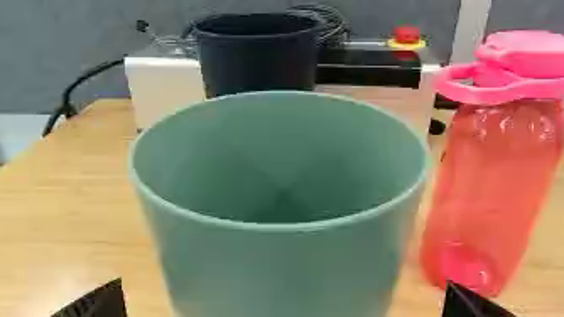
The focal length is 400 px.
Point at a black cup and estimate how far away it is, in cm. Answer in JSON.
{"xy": [249, 51], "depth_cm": 25.4}
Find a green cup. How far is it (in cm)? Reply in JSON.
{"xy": [279, 198], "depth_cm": 17.2}
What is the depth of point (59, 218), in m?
0.373
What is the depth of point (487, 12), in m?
0.567
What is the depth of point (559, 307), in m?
0.277
